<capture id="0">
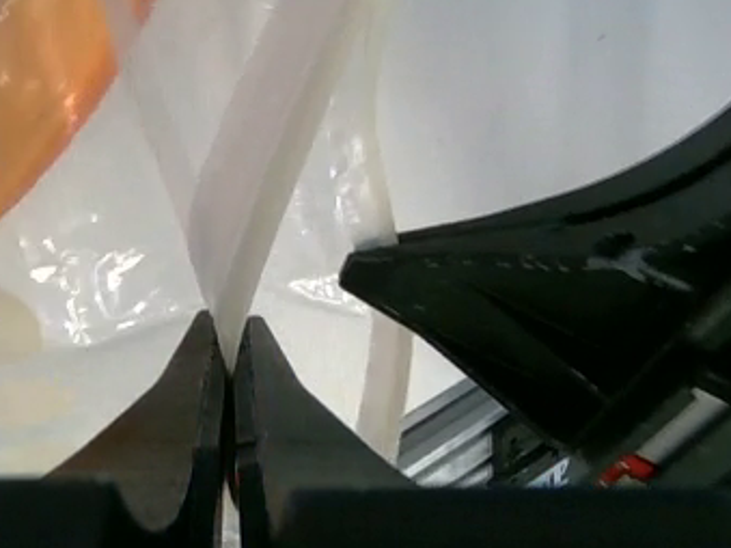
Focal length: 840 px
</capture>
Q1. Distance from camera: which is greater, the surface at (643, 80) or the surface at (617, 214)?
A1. The surface at (643, 80) is the farther one.

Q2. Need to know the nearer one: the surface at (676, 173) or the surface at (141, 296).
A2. The surface at (676, 173) is nearer.

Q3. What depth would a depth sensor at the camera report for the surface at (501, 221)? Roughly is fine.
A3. The surface at (501, 221) sits about 24 centimetres away.

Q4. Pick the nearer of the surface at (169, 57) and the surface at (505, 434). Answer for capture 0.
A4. The closer one is the surface at (169, 57).

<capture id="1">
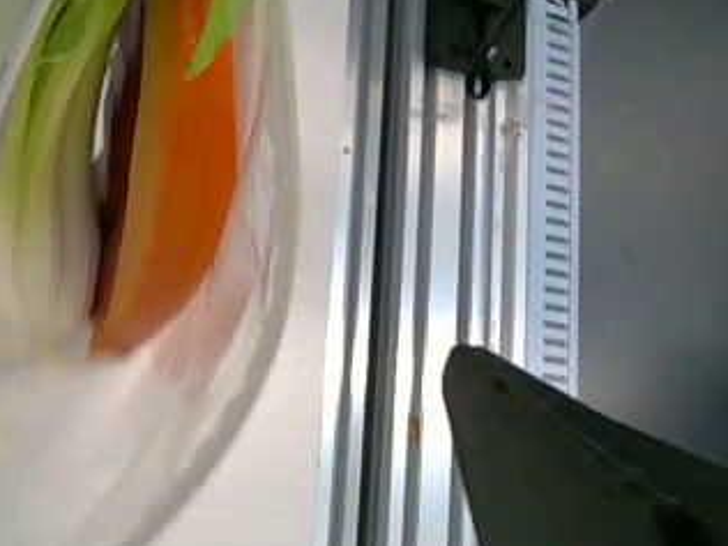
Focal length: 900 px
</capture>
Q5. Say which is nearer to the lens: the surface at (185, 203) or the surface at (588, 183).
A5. Should be the surface at (185, 203).

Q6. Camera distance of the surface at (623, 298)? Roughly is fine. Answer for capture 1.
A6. Somewhere near 61 centimetres.

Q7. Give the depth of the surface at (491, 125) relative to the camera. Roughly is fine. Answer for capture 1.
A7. 58 centimetres, roughly.

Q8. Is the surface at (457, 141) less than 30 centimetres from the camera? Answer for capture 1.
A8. No.

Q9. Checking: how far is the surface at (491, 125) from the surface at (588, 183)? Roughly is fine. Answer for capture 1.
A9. I'd say 8 centimetres.

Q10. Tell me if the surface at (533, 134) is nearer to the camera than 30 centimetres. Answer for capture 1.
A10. No.

